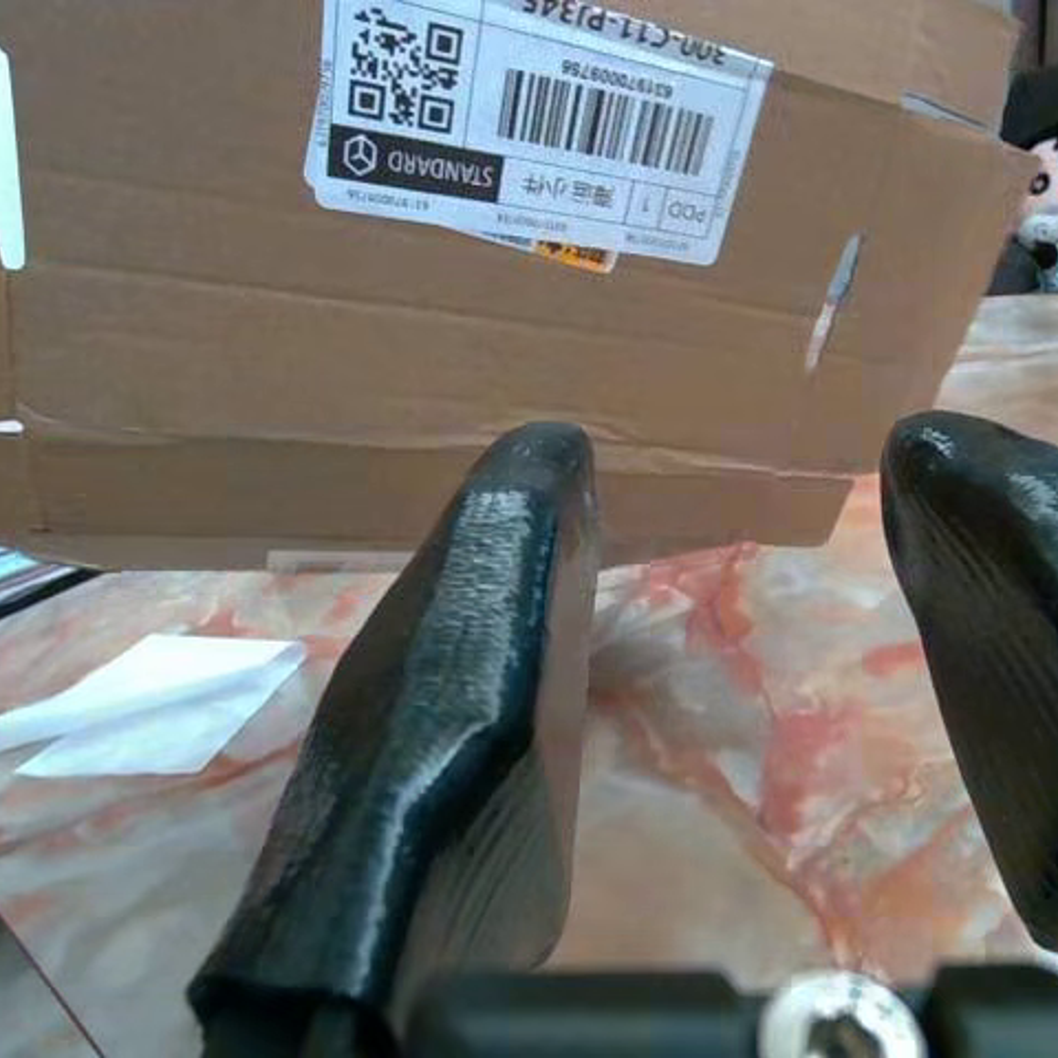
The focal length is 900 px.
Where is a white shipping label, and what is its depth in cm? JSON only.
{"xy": [530, 120], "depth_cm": 19.5}
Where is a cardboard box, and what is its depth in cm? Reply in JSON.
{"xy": [245, 373], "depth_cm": 20.5}
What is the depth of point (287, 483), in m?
0.223
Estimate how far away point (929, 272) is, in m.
0.252
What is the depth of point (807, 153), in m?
0.221
